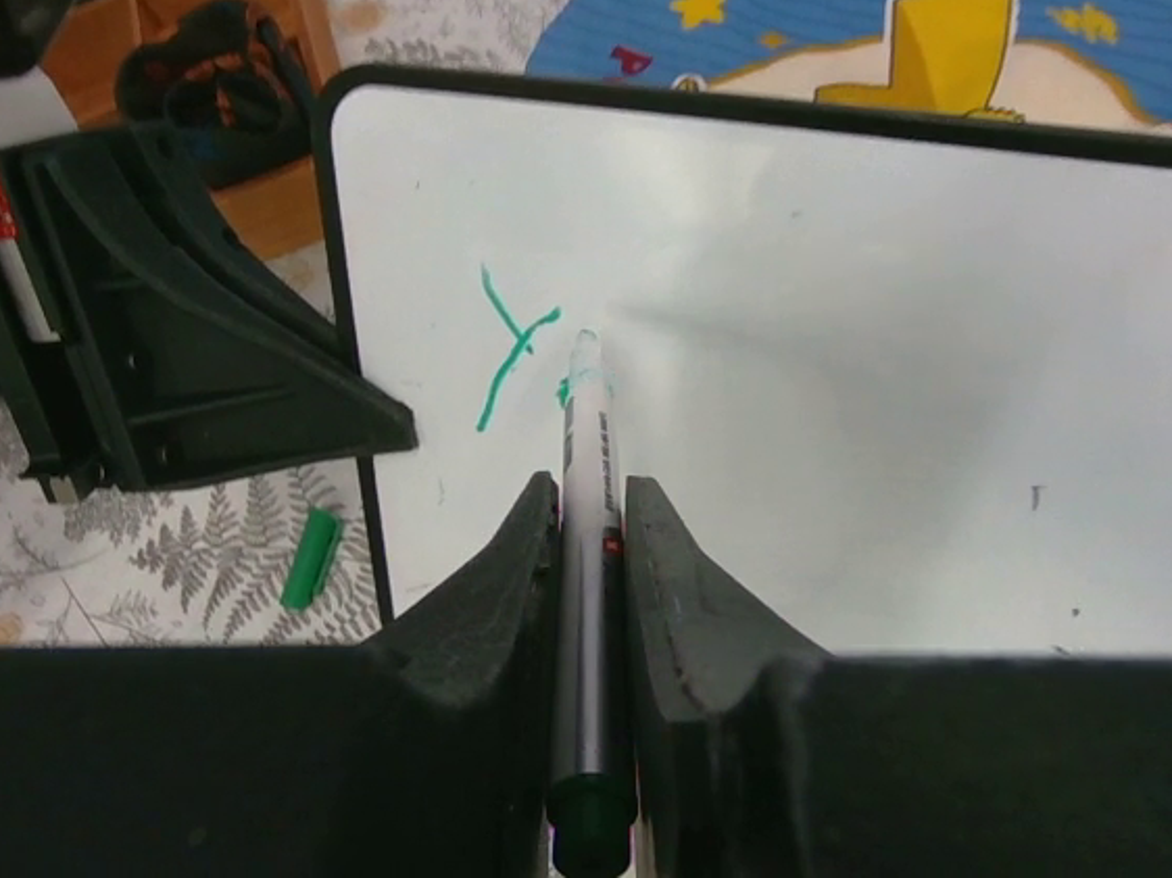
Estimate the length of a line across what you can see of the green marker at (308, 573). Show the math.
Physical size ≈ 4.1 cm
Endpoints: (297, 609), (329, 512)
Apparent size = √((329 - 297)² + (609 - 512)²) = 102 px
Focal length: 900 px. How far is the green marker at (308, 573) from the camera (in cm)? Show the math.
Distance = focal length × physical size / apparent size = 900 × 4.1 / 102 = 36.2 cm
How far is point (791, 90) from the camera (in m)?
0.42
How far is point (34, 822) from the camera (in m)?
0.03
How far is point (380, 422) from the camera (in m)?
0.27
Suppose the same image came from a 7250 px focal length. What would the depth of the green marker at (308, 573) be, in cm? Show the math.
Distance = focal length × physical size / apparent size = 7250 × 4.1 / 102 = 291.4 cm
